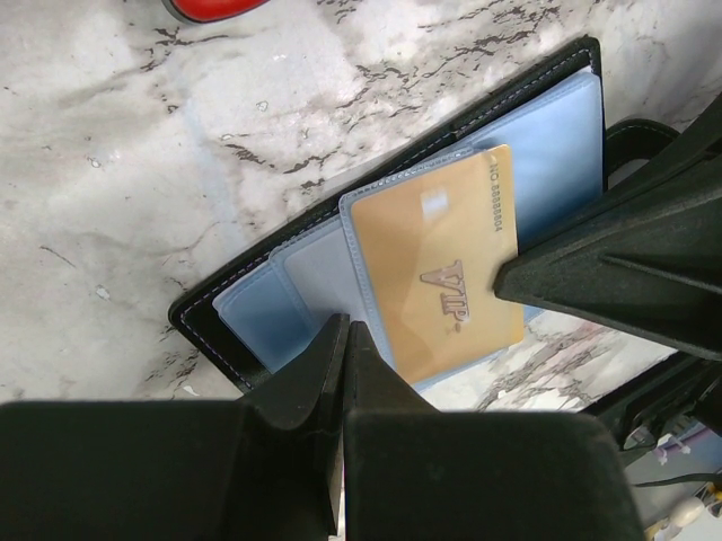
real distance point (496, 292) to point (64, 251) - 13.4 centimeters
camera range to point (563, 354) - 25.0 centimeters
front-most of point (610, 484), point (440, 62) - Point (610, 484)
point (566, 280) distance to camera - 15.5 centimeters
